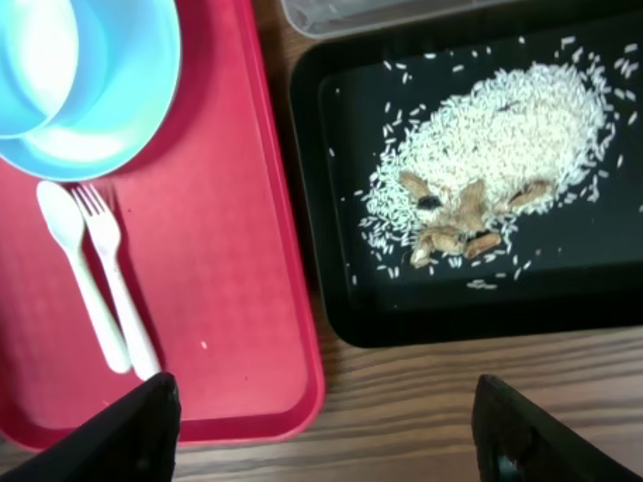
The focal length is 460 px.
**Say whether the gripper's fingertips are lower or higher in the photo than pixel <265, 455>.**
higher

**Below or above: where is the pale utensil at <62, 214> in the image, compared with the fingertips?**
above

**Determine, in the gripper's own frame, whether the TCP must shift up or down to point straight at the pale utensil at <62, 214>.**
down

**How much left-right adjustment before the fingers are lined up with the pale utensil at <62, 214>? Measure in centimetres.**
left 20.0

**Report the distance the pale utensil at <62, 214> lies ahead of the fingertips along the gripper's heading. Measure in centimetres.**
24.4

